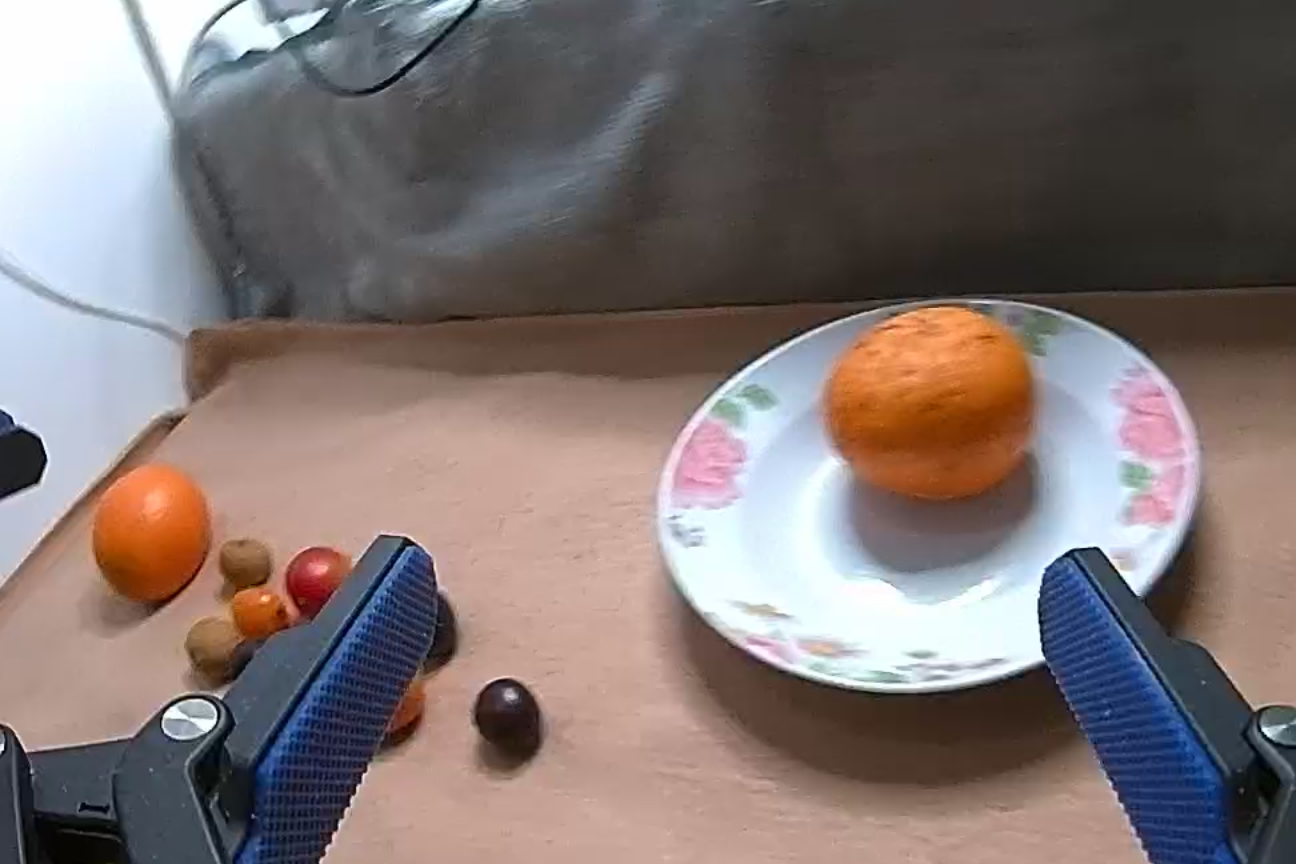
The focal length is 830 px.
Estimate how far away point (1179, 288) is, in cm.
31.3
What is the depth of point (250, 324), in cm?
49.2
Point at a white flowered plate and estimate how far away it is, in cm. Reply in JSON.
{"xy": [826, 578], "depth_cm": 26.2}
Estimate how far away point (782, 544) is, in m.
0.274
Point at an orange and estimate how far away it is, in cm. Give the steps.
Position in the image: (928, 408)
Edges: (824, 402), (1034, 402)
Apparent size = 1034 - 824 = 210 px
True size ≈ 6.8 cm
Depth = focal length * true size / apparent size = 830 * 6.8 / 210 = 26.9 cm
